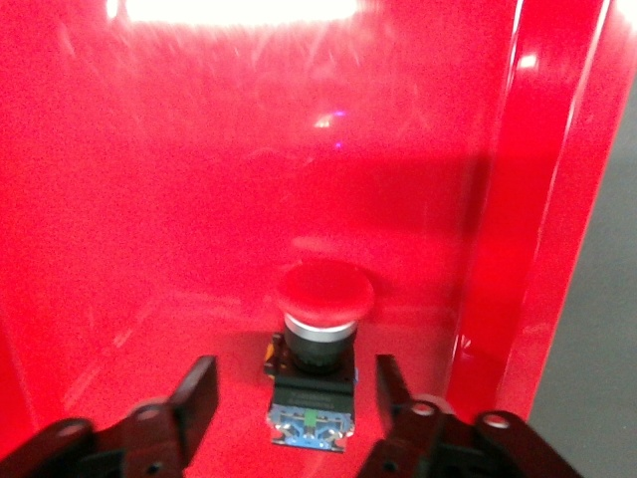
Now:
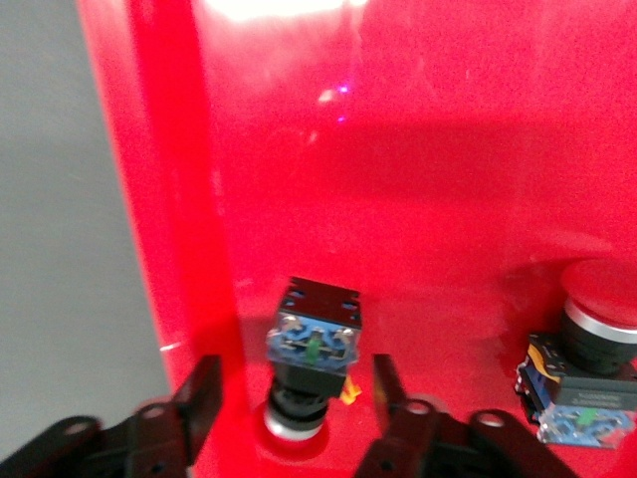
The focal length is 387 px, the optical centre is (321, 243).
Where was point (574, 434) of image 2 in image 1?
[304, 436]
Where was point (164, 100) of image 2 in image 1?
out of view
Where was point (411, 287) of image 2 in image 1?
[158, 279]
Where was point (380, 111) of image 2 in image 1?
[92, 97]
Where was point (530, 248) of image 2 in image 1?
[265, 245]
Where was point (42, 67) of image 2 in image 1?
out of view
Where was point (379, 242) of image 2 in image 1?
[118, 231]
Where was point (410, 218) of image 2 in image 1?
[143, 208]
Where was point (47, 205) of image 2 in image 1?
out of view
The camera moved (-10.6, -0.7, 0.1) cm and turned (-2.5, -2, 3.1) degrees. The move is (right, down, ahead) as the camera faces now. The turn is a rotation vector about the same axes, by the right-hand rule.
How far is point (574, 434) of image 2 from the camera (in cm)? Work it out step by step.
Same point in image 1: (304, 436)
Lens distortion: small
Corrected for the turn = (304, 436) rotated by (2.5, 2, -3.1) degrees = (328, 416)
Shift in x = 328 − 574 = -246 px
Pixels from centre = 328 − 321 = 7 px
Depth = (focal length × move right − pixels from centre × move ahead) ÷ shift = (387 × (-10.6) − 7 × 0.1) ÷ (-246) = (-4102.2 − 0.7) ÷ (-246) = -4102.9 ÷ (-246) = 16.7 cm
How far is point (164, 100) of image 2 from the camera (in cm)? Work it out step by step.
Same point in image 1: out of view, so can't triangulate
Estimated depth ≈ 13.3 cm
